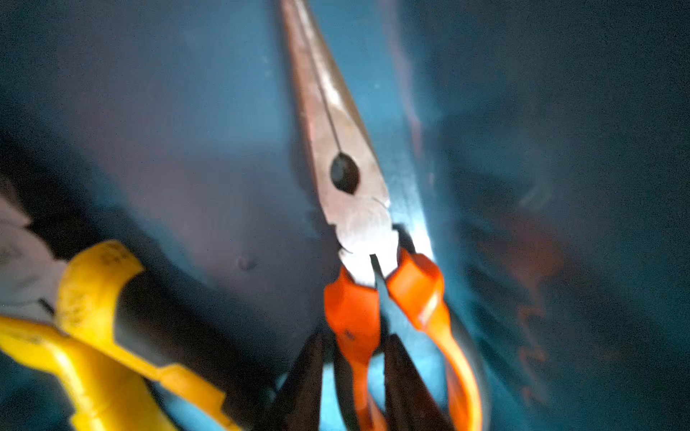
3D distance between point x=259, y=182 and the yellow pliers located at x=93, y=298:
5.1 centimetres
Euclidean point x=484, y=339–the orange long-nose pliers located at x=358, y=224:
6.0 centimetres
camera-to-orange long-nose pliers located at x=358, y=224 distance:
6.9 centimetres
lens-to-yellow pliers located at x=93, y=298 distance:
6.4 centimetres
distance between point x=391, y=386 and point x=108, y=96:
10.7 centimetres
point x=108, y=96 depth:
6.4 centimetres
